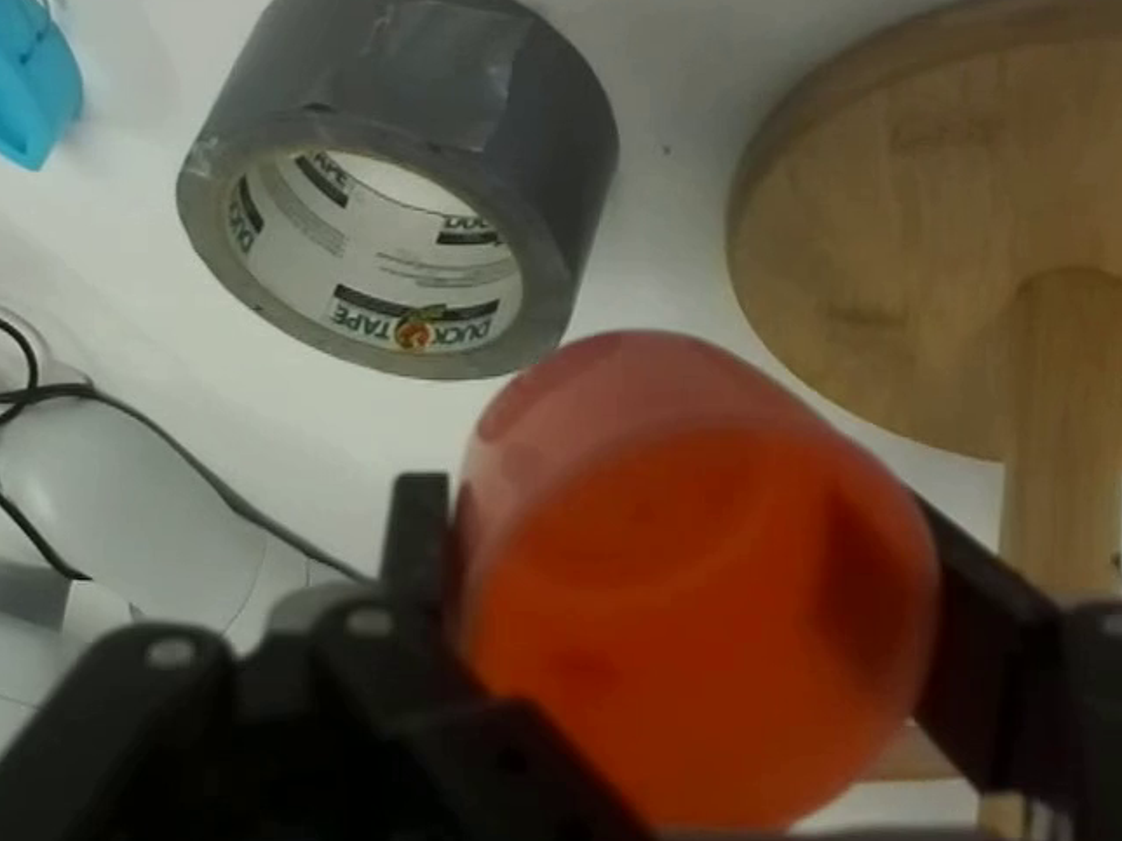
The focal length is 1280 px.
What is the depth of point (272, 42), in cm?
29.6
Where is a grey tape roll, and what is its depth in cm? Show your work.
Position in the image: (403, 154)
Opposite edges: (221, 95), (591, 243)
Apparent span = √((591 - 221)² + (243 - 95)²) = 399 px
Physical span ≈ 9.1 cm
Depth = focal length × physical span / apparent span = 1280 × 9.1 / 399 = 29.2 cm
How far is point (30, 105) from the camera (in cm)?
34.7
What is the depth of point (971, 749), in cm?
13.3
